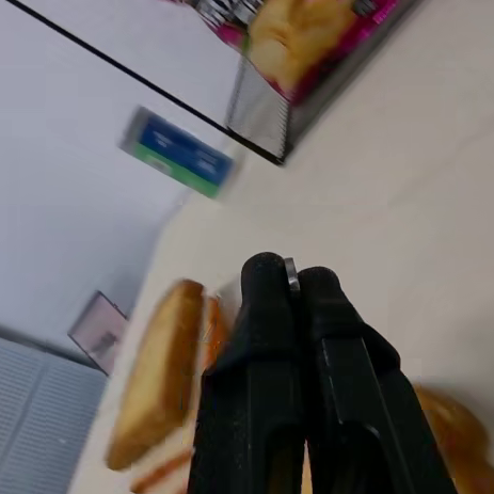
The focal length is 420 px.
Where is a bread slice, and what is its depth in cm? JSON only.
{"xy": [157, 397], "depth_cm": 27.8}
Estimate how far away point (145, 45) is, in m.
0.595
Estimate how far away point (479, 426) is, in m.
0.130
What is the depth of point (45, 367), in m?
1.471
